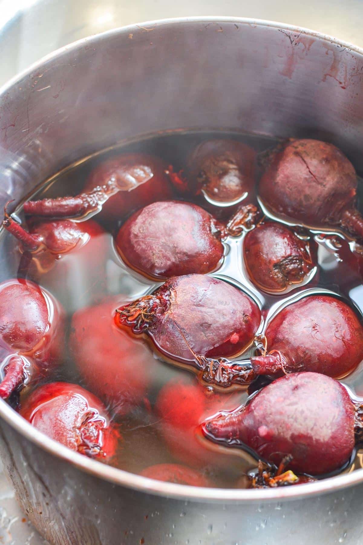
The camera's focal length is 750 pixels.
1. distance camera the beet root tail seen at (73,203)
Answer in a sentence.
The beet root tail seen at (73,203) is at a depth of 60.4 cm.
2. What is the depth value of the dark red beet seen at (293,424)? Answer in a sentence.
The camera depth at the dark red beet seen at (293,424) is 46.3 cm.
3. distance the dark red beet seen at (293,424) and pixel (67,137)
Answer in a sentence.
distance from the dark red beet seen at (293,424) to pixel (67,137) is roughly 30.7 cm
